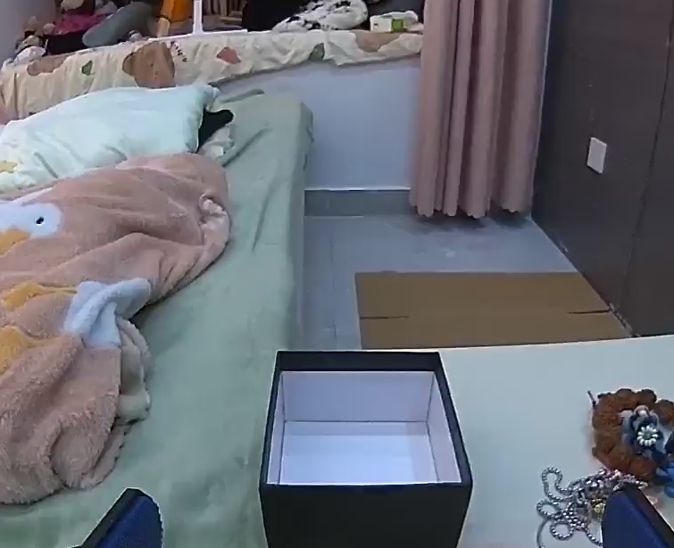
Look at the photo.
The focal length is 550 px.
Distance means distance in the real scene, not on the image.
- How far is it from point (47, 419) over to point (45, 3)? Round it.
- 257 cm
- Need depth of point (129, 4) from the camera. Round it.
- 217 cm
- Pick the nearer of point (45, 3) and point (469, 278).
- point (469, 278)
